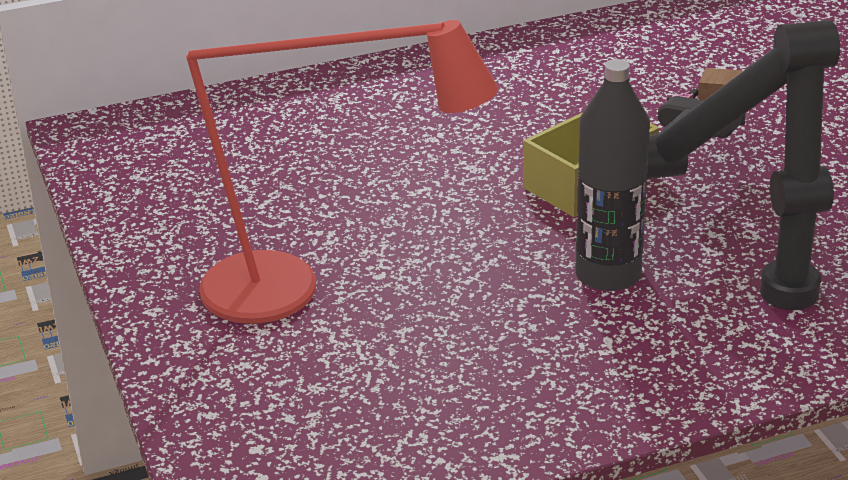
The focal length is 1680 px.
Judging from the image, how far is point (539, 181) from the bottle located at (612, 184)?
1 foot.
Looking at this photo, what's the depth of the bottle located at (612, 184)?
7 feet.
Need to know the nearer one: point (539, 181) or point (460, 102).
Point (460, 102).
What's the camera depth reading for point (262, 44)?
7 feet.
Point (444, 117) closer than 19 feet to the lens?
Yes.
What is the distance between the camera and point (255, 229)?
8 feet.
